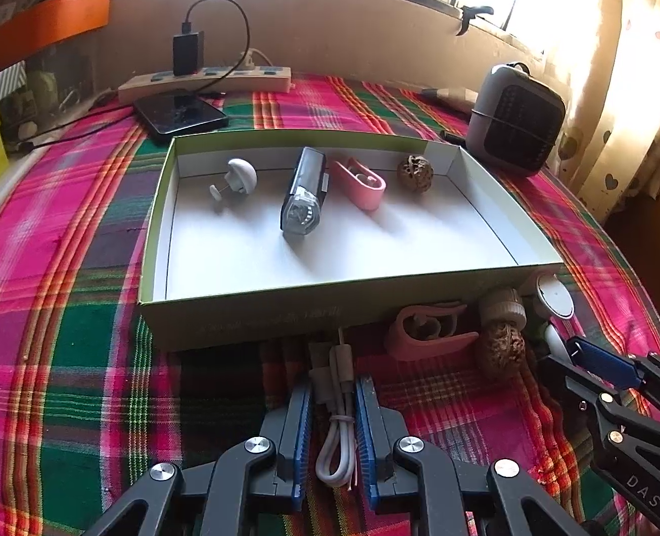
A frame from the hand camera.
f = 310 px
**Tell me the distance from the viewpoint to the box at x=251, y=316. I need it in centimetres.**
Relative to the camera, the box at x=251, y=316 sits at a depth of 11.6 centimetres.

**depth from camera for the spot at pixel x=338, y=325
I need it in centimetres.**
Relative to the camera, the spot at pixel x=338, y=325 sits at a depth of 13.9 centimetres.

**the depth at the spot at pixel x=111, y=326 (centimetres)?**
The spot at pixel x=111, y=326 sits 12.4 centimetres from the camera.

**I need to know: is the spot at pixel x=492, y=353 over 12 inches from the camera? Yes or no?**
No

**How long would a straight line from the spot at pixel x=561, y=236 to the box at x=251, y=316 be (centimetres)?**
distance from the spot at pixel x=561, y=236 to the box at x=251, y=316 is roughly 32.4 centimetres

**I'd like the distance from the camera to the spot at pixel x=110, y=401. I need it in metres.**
The depth of the spot at pixel x=110, y=401 is 0.101 metres.

